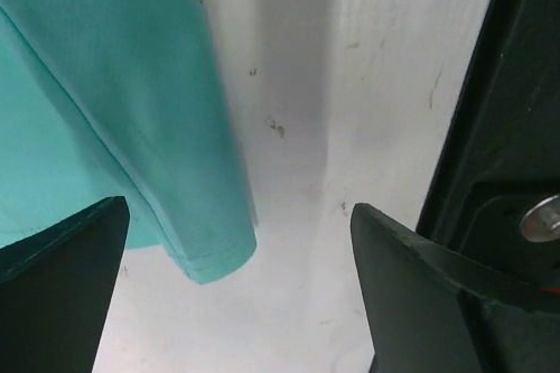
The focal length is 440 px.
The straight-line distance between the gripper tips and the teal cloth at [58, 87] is 2.8 inches.
